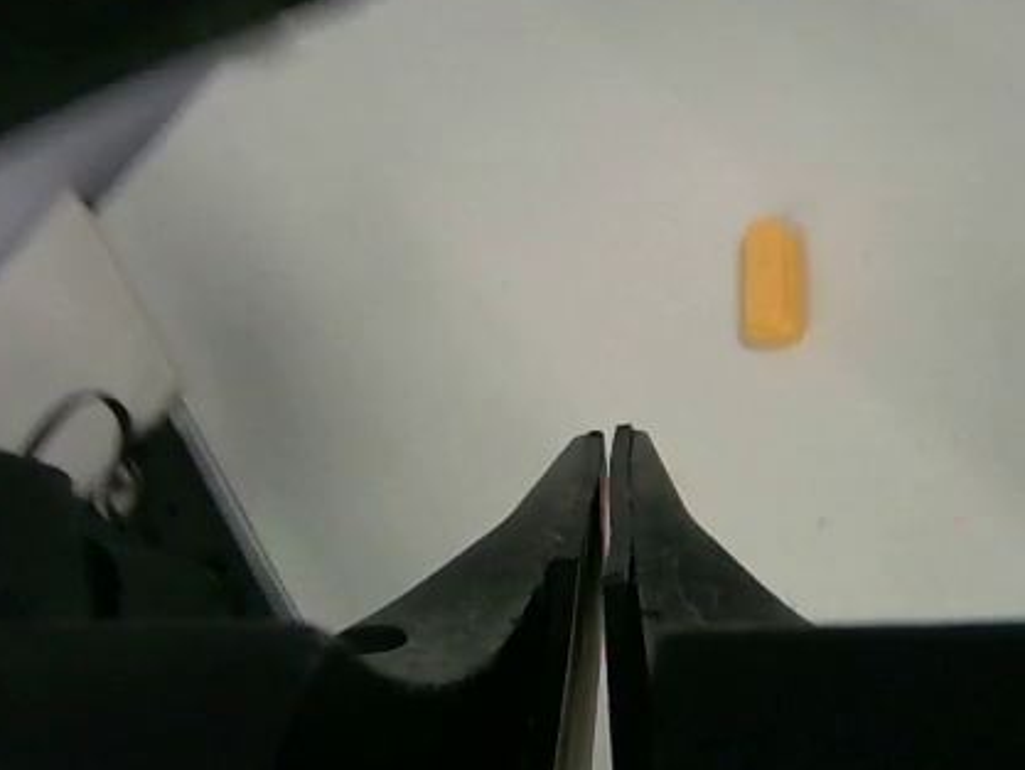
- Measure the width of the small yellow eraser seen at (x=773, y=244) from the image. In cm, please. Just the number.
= 2.5
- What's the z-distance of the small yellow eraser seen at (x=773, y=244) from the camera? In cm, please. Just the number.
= 37.2
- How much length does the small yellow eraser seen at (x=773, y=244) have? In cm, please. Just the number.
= 5.1
